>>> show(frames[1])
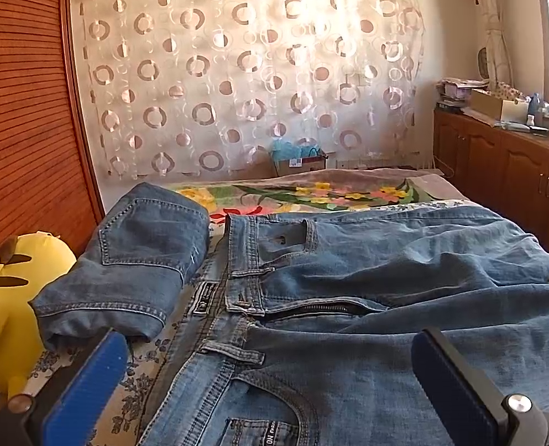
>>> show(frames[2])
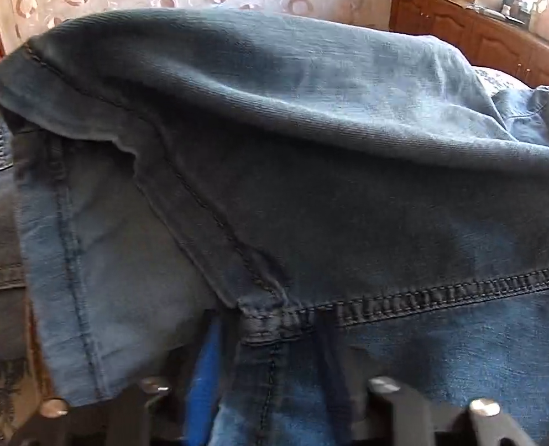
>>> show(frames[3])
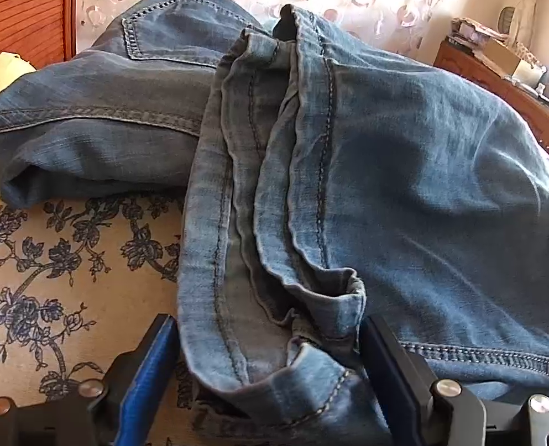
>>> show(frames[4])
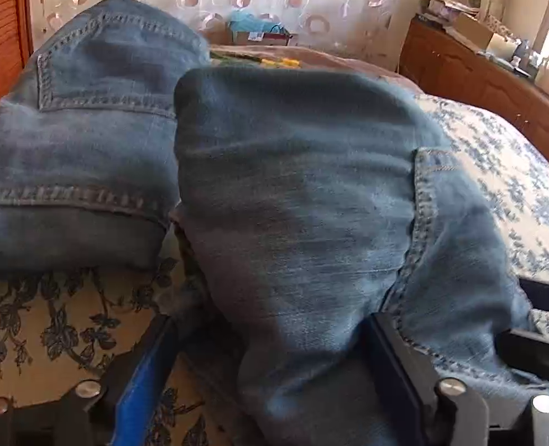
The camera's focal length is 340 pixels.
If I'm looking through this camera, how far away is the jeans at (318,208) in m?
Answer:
0.11
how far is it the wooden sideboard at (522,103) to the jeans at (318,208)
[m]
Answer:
1.66
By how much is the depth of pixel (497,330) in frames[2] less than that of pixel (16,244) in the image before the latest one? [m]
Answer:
0.03
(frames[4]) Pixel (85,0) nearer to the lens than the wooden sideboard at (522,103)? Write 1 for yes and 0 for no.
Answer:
0
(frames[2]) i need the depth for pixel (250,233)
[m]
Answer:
0.11
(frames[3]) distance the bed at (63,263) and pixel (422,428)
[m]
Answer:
0.15
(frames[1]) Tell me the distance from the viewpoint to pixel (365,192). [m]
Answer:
1.39
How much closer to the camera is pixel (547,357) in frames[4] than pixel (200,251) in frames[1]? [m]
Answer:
0.35
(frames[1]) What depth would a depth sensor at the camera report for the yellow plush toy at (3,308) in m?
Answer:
0.48
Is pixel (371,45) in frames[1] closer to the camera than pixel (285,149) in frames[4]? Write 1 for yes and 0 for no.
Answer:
0
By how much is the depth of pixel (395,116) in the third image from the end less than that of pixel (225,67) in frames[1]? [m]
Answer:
1.82
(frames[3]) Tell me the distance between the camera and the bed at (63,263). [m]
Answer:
0.14
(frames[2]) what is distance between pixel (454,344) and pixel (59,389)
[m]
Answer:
0.14
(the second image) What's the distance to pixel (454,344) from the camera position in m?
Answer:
0.11
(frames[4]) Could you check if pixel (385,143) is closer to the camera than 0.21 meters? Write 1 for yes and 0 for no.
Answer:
1
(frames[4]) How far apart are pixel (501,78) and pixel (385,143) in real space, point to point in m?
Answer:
1.72
